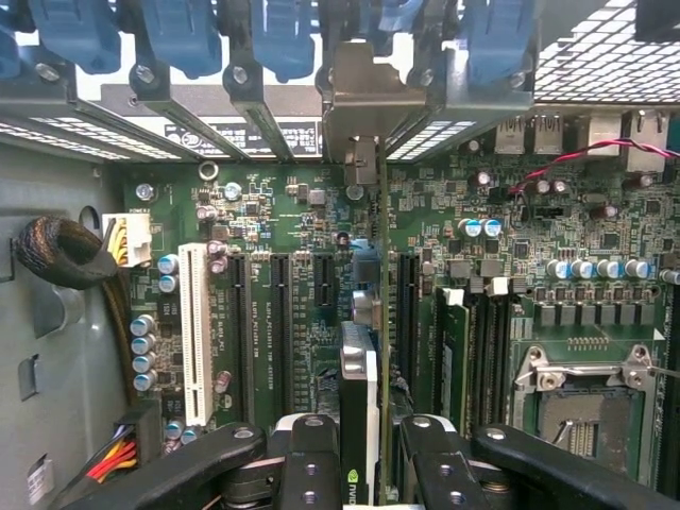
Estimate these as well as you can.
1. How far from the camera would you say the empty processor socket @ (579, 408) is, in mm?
Looks like 216 mm.
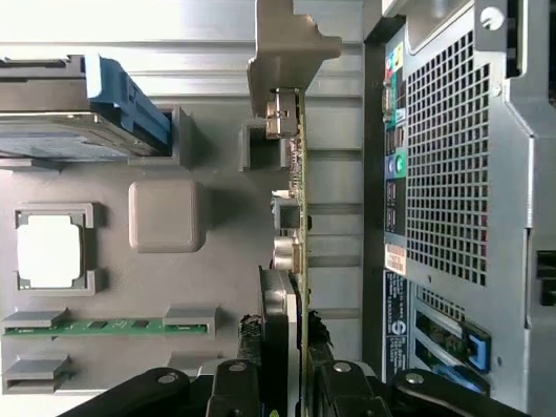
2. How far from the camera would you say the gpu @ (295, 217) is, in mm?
Looks like 146 mm.
